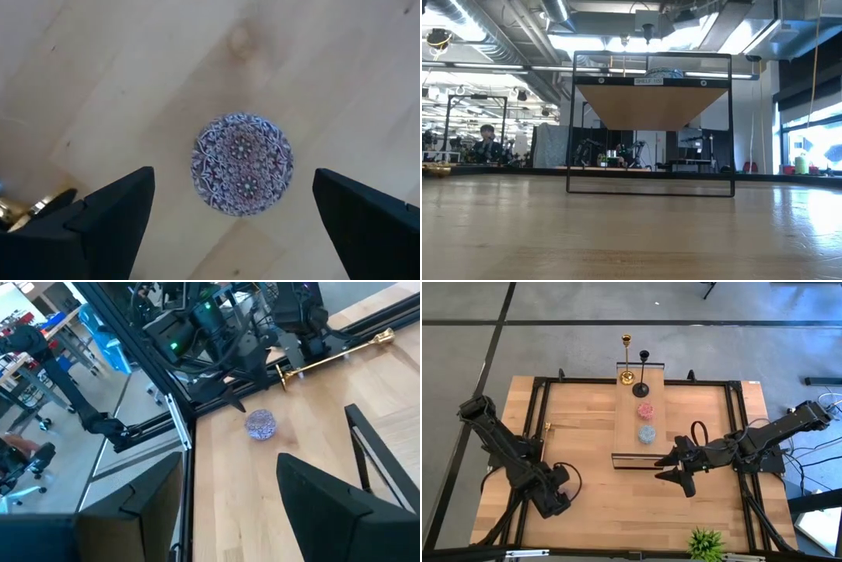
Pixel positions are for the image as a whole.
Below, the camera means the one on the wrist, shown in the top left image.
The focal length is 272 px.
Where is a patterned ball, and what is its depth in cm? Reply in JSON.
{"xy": [242, 162], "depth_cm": 16.2}
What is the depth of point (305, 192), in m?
0.205
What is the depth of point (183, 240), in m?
0.207
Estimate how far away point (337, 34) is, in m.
0.188
